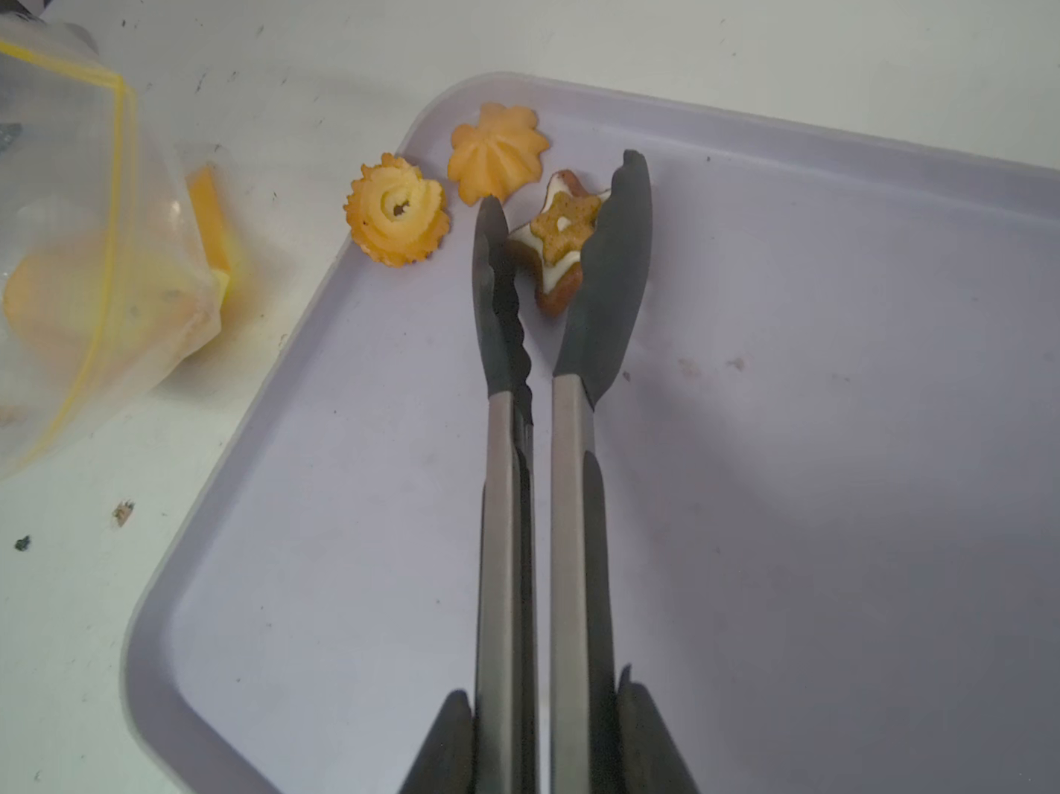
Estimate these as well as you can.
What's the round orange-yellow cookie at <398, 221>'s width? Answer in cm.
4.4

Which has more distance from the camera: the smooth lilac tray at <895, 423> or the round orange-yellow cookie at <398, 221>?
round orange-yellow cookie

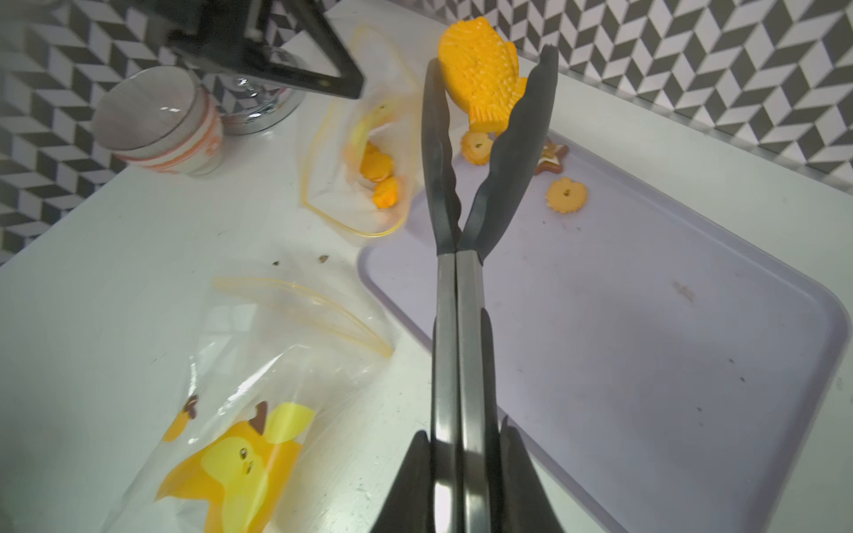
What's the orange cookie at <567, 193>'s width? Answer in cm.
4.0

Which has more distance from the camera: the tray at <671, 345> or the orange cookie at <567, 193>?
orange cookie

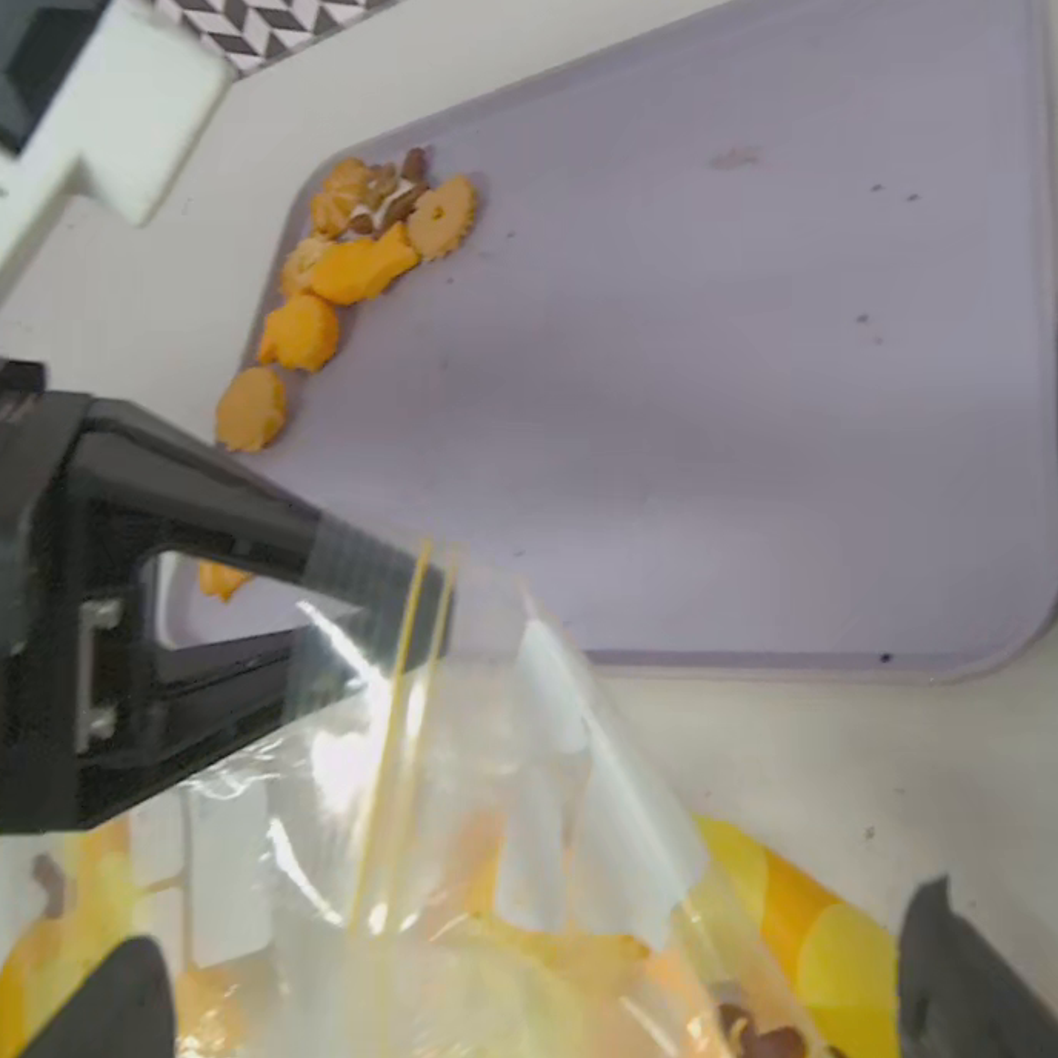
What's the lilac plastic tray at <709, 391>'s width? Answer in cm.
27.6

